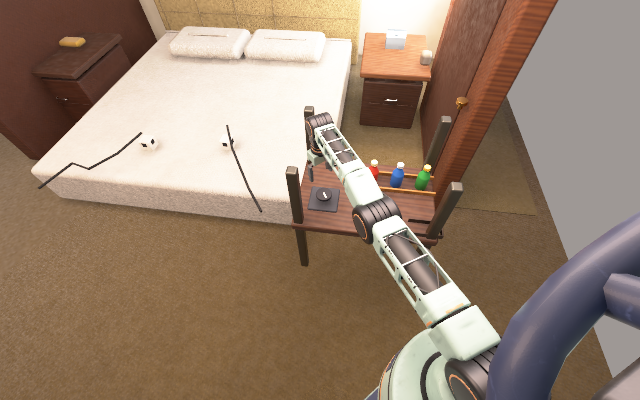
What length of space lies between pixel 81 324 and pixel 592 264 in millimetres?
2389

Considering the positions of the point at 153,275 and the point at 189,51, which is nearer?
the point at 153,275

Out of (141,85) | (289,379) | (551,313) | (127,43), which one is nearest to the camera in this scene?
(551,313)

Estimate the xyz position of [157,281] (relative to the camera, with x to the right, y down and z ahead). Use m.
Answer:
(-1.061, 0.532, 1.941)

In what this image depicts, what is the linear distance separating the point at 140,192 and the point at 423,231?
191.6 cm

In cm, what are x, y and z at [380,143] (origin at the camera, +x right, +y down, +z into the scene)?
(54.3, -50.7, 266.5)

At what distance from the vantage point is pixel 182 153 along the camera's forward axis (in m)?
2.168

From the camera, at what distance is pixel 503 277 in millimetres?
1906

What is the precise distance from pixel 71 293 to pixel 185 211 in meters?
0.842

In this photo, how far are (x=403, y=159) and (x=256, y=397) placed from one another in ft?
6.534

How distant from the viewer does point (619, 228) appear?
0.121 meters

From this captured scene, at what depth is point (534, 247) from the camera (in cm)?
202.7

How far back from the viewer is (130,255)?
205.9cm

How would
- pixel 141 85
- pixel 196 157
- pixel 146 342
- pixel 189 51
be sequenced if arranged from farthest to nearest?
pixel 189 51 → pixel 141 85 → pixel 196 157 → pixel 146 342

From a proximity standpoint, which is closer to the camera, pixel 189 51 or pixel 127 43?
pixel 189 51

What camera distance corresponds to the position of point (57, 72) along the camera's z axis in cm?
242.5

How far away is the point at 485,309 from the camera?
1.789 metres

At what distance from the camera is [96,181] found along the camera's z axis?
2071mm

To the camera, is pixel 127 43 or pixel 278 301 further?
pixel 127 43

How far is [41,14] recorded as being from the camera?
2.483 meters

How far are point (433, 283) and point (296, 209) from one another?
64.4cm

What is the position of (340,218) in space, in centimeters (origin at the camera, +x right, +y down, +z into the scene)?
(8.6, 7.8, 125.0)

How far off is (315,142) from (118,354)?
67.14 inches
